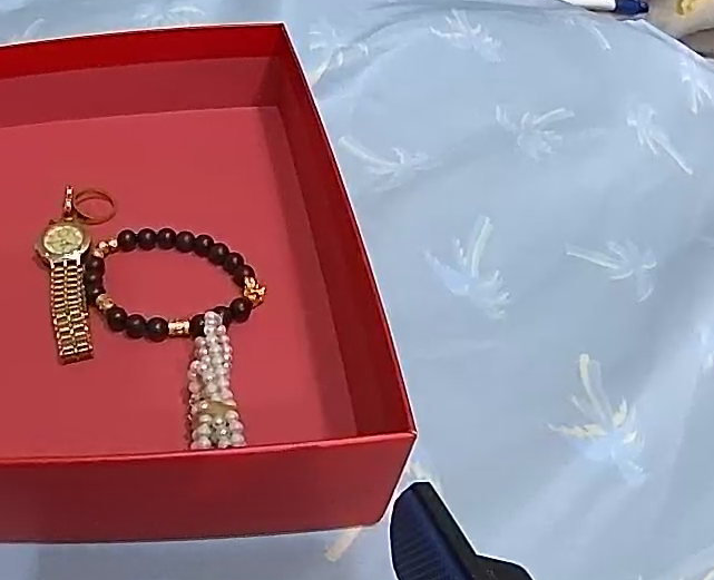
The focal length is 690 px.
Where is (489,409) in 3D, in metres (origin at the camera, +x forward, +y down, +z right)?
(0.238, 0.041, 0.048)

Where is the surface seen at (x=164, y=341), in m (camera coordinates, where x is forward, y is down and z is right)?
(0.238, 0.018, -0.068)

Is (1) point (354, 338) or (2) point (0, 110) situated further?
(2) point (0, 110)

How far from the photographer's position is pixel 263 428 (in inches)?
8.62

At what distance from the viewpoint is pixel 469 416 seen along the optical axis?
0.234 metres

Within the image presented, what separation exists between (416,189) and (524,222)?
0.052 meters

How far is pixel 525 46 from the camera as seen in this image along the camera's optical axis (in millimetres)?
390

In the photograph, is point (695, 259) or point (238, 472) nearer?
point (238, 472)

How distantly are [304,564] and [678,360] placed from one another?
0.175 m

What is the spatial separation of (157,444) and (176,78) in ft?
0.661

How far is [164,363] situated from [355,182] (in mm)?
132

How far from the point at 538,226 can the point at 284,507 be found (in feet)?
0.628

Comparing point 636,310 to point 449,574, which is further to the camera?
point 636,310

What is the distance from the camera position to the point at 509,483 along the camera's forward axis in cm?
21.5

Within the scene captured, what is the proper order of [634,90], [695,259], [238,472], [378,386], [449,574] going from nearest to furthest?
[449,574], [238,472], [378,386], [695,259], [634,90]

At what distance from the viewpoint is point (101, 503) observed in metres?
0.163

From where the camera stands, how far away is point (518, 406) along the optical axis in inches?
9.43

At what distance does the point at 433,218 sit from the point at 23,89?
0.213 metres

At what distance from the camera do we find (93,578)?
17.4 cm

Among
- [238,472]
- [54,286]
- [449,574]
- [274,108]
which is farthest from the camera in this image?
[274,108]

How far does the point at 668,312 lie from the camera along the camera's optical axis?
28.5 cm

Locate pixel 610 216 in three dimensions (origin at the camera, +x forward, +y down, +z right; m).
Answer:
(0.333, -0.037, 0.130)

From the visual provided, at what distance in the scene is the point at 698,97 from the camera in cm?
42.6
